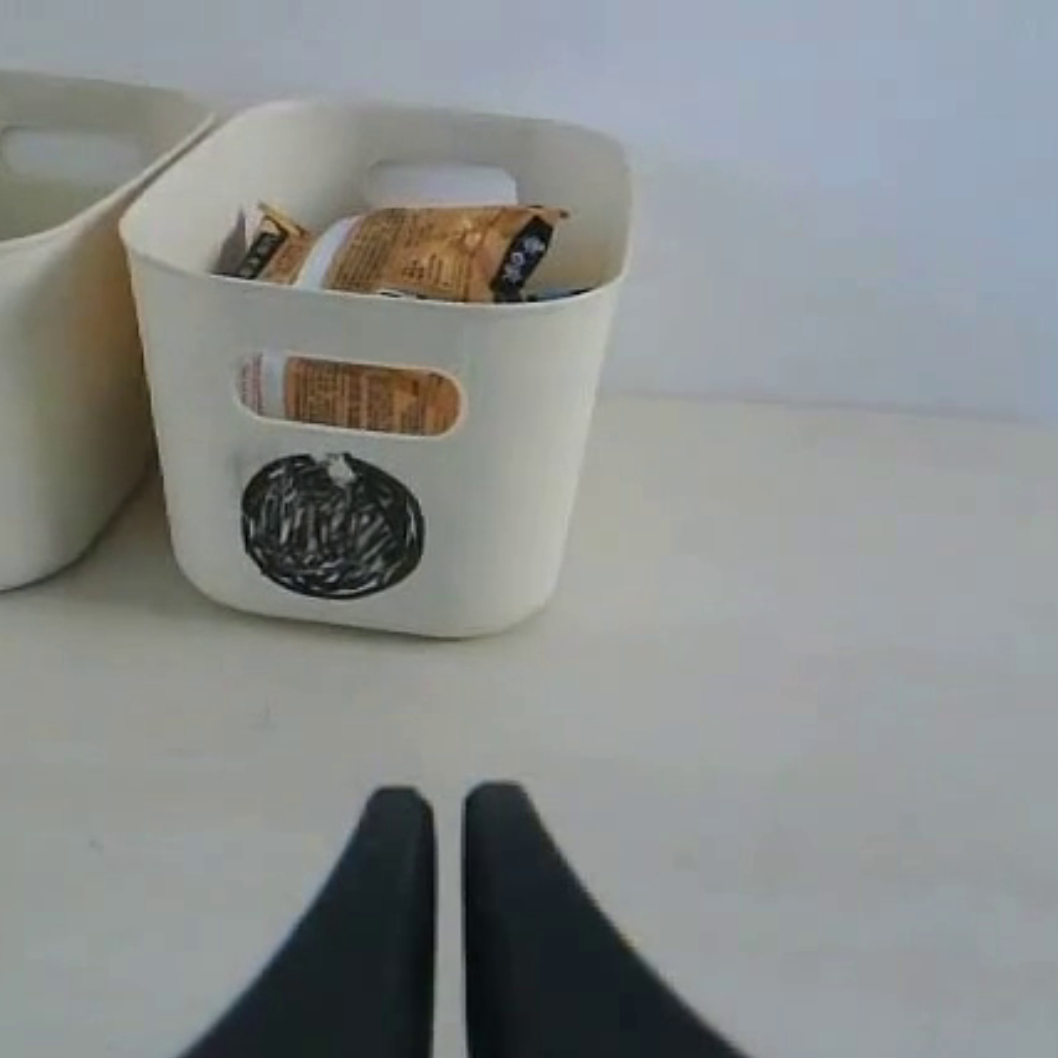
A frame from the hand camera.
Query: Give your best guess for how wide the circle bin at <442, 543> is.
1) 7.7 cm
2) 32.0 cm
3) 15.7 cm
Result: 3) 15.7 cm
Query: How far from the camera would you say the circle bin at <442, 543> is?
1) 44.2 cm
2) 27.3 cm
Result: 1) 44.2 cm
